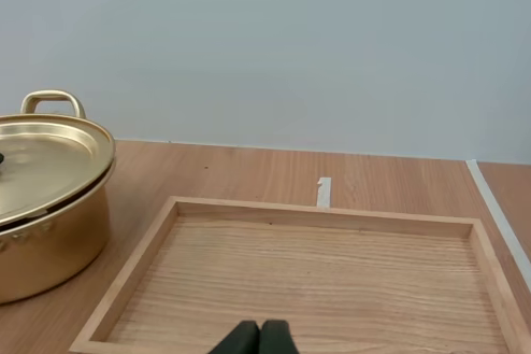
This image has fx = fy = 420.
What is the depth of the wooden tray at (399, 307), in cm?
26.4
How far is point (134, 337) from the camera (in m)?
0.26
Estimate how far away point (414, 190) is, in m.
0.42
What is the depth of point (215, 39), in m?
0.42
